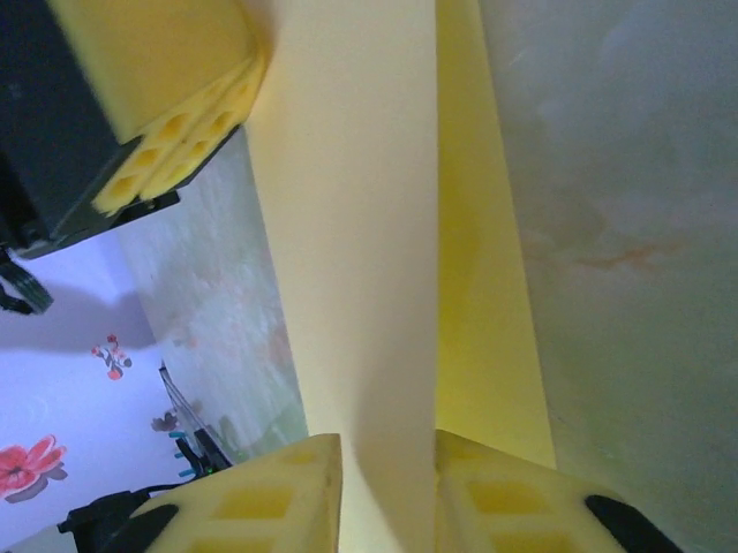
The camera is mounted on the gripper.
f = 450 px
Estimate the camera's range to the point at (x=298, y=324). In millimeters, please. Reply in plain English.

About 158 millimetres from the camera.

how far is it the point at (x=316, y=532) to the point at (x=716, y=35)
In millimeters, please. Reply in plain English.

It comes to 78 millimetres.

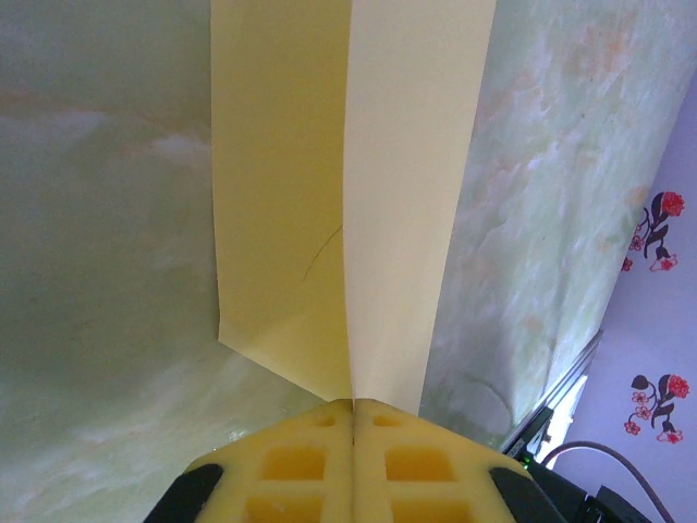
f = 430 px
Estimate the camera's range to the point at (x=241, y=154). In millimeters, please. Reply in plain English.

About 84 millimetres from the camera.

how far is it the point at (x=108, y=264) to the point at (x=29, y=484)
In millimeters, please. Reply in plain English.

It comes to 45 millimetres.

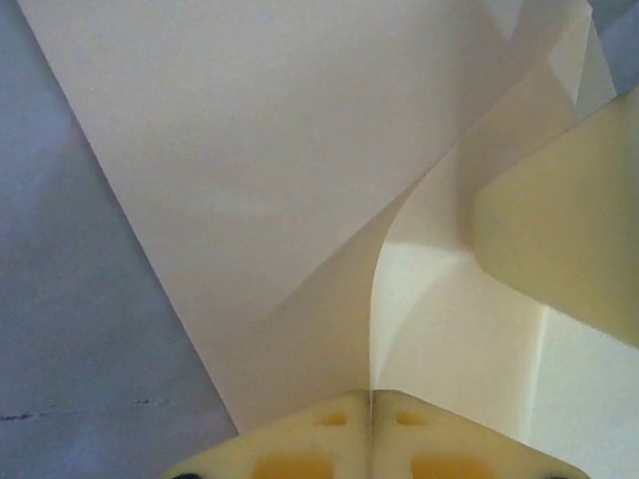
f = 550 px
Estimate the camera's range to the point at (x=158, y=85). In millimeters, please. Reply in plain English.

About 83 millimetres from the camera.

how far is it the point at (x=617, y=238) to the point at (x=158, y=85)
In millimeters, please. Reply in plain English.

It comes to 68 millimetres.

